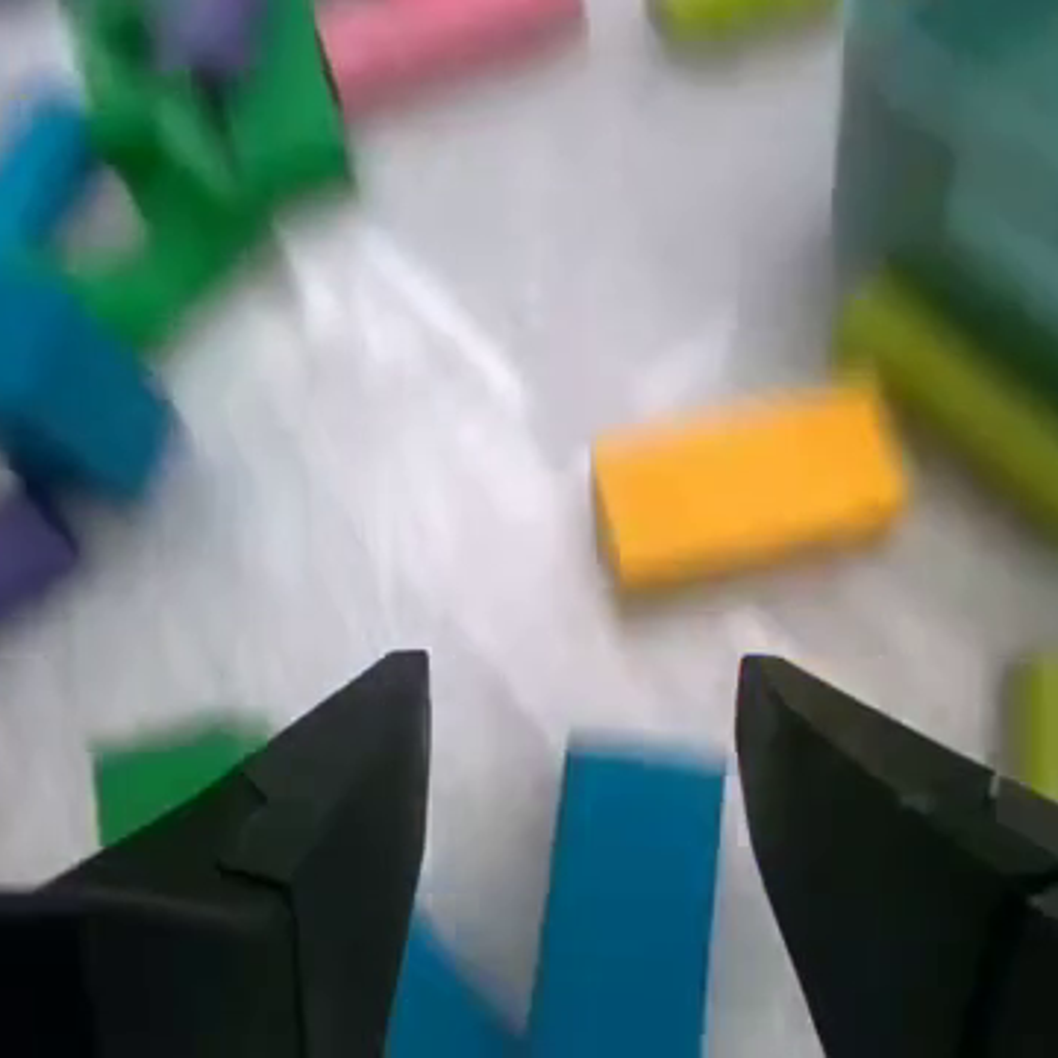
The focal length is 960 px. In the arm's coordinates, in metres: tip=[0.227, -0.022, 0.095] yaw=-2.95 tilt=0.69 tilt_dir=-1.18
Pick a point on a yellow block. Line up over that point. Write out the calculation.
Yellow block: at (756, 483)
Where the gripper would land: (618, 753)
Offset right in the image ≈ 0.030 m
Offset up in the image ≈ 0.053 m
Image right, in the arm's axes = (cos(yaw), sin(yaw)) = (cos(-2.95), sin(-2.95)) = (-0.982, -0.190)
Image up, in the arm's axes = (-sin(yaw), cos(yaw)) = (0.190, -0.982)
Move = offset right × image right + offset up × image up = 0.030 × (-0.982, -0.190) + 0.053 × (0.190, -0.982) = (-0.019, -0.058) m
New position = tip + move = (0.227, -0.022) + (-0.019, -0.058) = (0.208, -0.080) m
Distance to move = √((-0.019)² + (-0.058)²) = 0.061 m
Lined up before the move (within 0.02 m)? 0.061 ≥ 0.02, so no
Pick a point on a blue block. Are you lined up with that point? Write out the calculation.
Blue block: at (624, 880)
Where the gripper would land: (618, 753)
Offset right in the image ≈ 0.001 m
Offset up in the image ≈ -0.023 m
Image right, in the arm's axes = (cos(yaw), sin(yaw)) = (cos(-2.95), sin(-2.95)) = (-0.982, -0.190)
Image up, in the arm's axes = (-sin(yaw), cos(yaw)) = (0.190, -0.982)
Move = offset right × image right + offset up × image up = 0.001 × (-0.982, -0.190) + (-0.023) × (0.190, -0.982) = (-0.005, 0.022) m
New position = tip + move = (0.227, -0.022) + (-0.005, 0.022) = (0.222, 0.000) m
Distance to move = √((-0.005)² + 0.022²) = 0.023 m
Lined up (within 0.02 m)? 0.023 ≥ 0.02, so no
